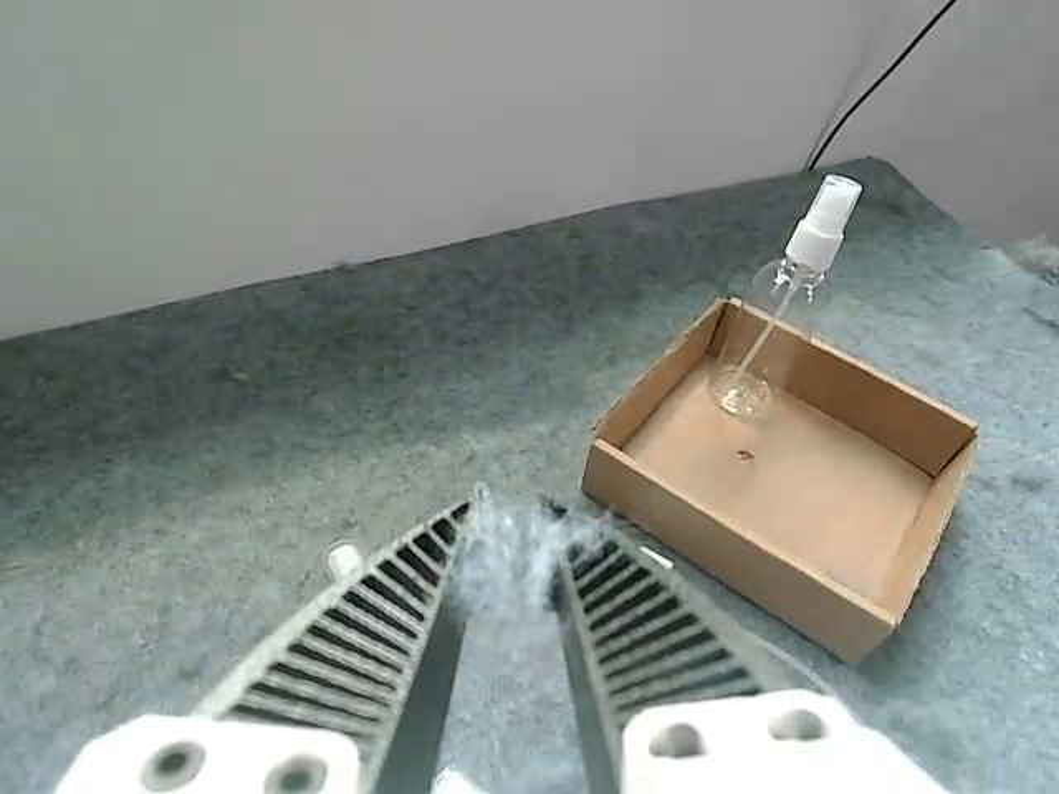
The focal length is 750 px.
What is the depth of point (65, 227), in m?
0.386
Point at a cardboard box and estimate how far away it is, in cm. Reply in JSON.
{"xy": [728, 564], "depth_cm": 34.8}
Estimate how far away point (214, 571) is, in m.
0.332
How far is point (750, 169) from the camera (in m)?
0.622
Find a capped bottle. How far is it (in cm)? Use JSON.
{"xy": [795, 273], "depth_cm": 37.3}
